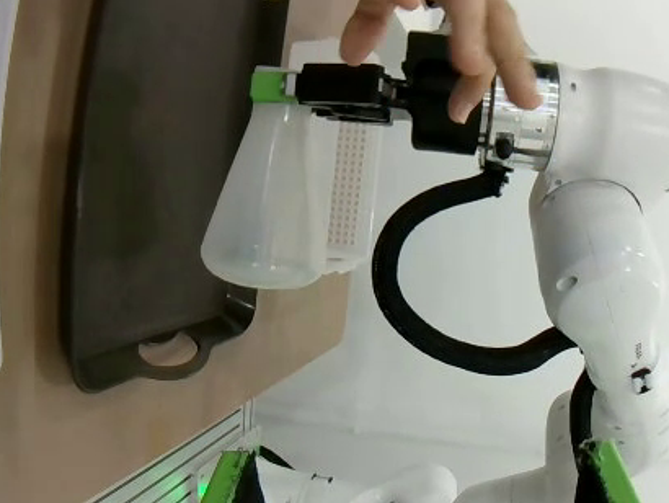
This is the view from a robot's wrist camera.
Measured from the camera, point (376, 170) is 87 centimeters away.
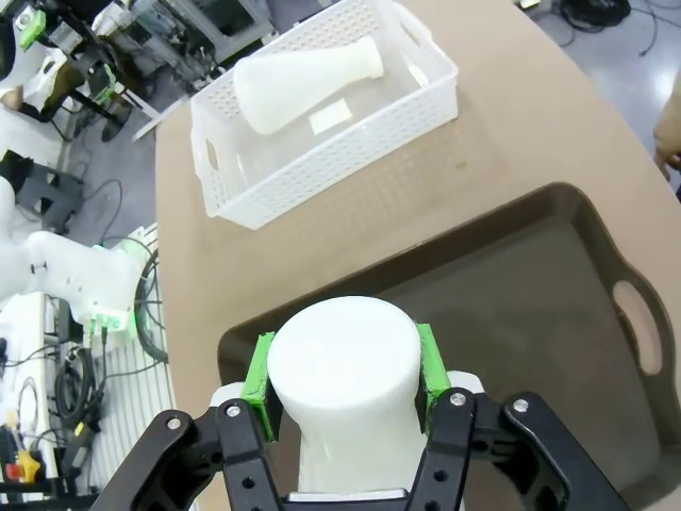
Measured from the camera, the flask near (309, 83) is 41 centimeters away.
